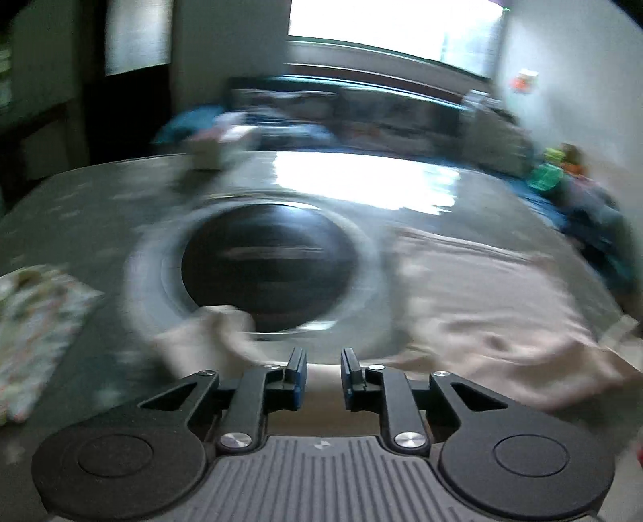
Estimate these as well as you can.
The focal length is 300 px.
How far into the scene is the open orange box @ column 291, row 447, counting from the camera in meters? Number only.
Can't see any open orange box
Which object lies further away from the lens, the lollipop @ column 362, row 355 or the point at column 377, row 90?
Not in view
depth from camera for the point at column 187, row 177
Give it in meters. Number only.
0.5
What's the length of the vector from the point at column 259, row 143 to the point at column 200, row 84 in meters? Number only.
0.7
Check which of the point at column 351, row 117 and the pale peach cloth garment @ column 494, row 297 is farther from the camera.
point at column 351, row 117
